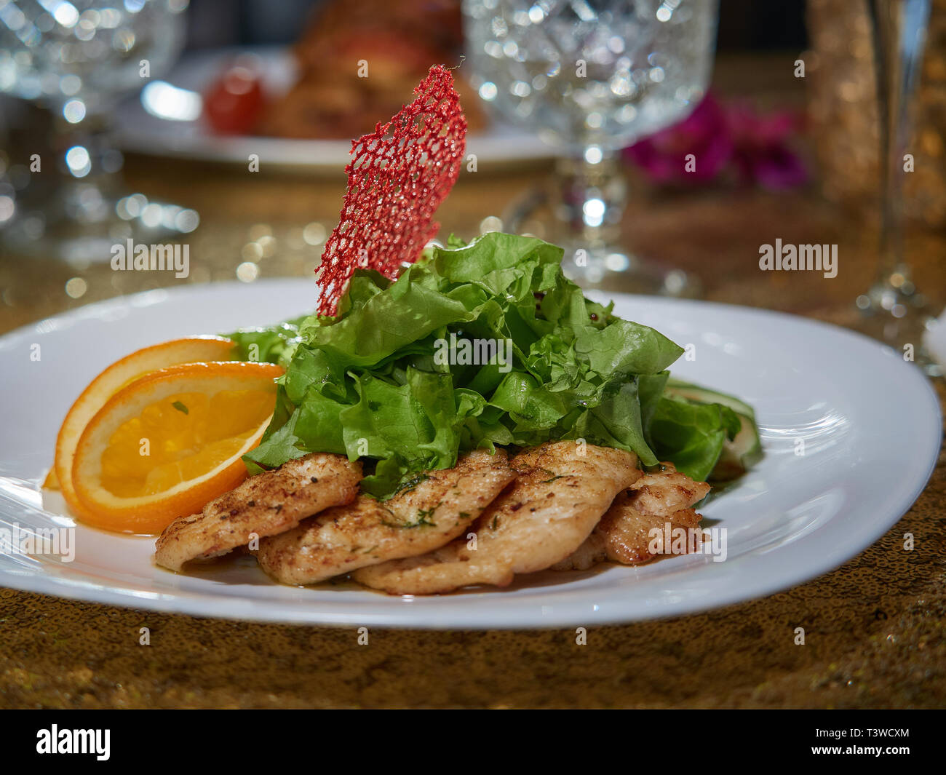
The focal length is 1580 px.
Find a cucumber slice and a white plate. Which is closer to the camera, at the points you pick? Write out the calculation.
Cucumber slice: at (743, 439), depth ≈ 46.3 cm
White plate: at (280, 150), depth ≈ 82.5 cm
Compare the depths: 46.3 < 82.5
Closer to the camera: cucumber slice
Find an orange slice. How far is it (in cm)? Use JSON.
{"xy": [171, 443], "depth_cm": 44.8}
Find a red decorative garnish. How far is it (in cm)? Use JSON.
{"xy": [396, 188], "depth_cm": 45.9}
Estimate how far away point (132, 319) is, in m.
0.541
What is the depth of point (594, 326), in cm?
44.7
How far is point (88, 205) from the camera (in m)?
0.792
